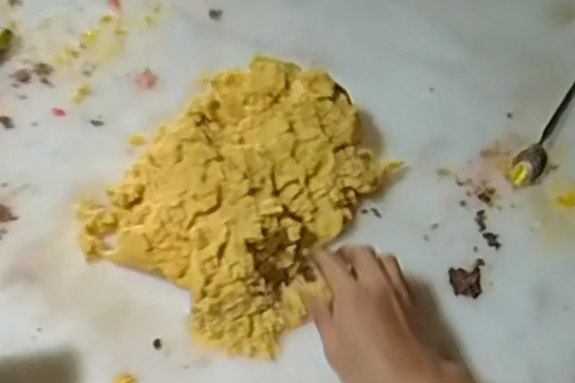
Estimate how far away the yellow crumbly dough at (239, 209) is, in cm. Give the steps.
Opposite edges: (325, 71), (148, 272)
Actual size ~ 22.1 cm
Size in the image = sqrt((325 - 148)**2 + (272 - 71)**2) = 268 px
Focal length ~ 680 px
Distance from the camera = focal length * actual size / size in the image = 680 * 22.1 / 268 = 56.1 cm
